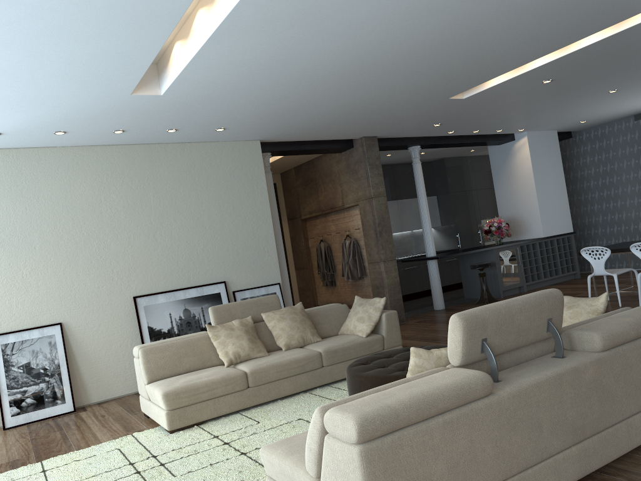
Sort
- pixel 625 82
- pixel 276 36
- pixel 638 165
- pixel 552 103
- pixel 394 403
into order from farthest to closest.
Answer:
1. pixel 638 165
2. pixel 552 103
3. pixel 625 82
4. pixel 276 36
5. pixel 394 403

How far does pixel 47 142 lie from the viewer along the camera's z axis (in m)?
6.19

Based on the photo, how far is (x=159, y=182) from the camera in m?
6.99

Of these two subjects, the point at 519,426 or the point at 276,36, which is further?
the point at 276,36

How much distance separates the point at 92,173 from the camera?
6.60 m

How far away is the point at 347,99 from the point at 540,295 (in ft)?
13.0

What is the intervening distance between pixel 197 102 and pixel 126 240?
2.13 meters

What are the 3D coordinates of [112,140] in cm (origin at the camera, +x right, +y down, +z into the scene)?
(-245, -118, 654)

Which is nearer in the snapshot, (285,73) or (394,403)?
(394,403)

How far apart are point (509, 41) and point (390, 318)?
2950mm

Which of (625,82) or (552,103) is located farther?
(552,103)

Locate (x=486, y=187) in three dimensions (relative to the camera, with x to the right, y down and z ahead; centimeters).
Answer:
(395, -126, 1320)

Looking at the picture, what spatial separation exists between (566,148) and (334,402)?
11250mm

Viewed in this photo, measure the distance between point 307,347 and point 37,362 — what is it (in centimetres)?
297

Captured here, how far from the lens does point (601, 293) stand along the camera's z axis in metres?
8.74

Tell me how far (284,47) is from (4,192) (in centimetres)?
374

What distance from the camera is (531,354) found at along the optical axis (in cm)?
300

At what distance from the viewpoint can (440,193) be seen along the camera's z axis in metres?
12.8

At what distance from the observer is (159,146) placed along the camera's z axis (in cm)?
703

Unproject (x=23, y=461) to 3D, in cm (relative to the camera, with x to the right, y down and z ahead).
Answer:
(-244, 182, 456)

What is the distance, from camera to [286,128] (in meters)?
7.28

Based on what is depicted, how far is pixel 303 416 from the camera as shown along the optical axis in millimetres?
4547

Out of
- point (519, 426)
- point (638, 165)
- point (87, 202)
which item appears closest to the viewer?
point (519, 426)
